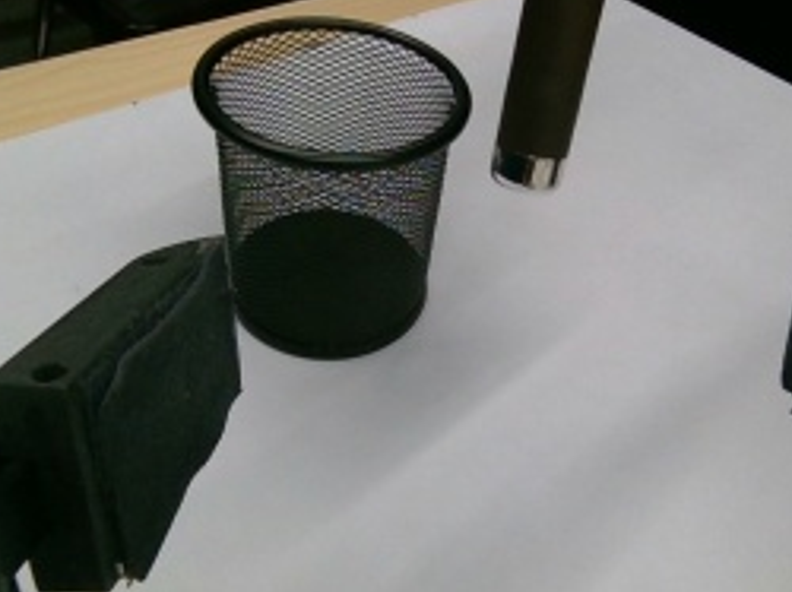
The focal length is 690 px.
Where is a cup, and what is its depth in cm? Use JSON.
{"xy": [331, 99], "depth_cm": 27.5}
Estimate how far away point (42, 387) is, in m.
0.064
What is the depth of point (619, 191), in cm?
38.0
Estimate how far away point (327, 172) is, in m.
0.202
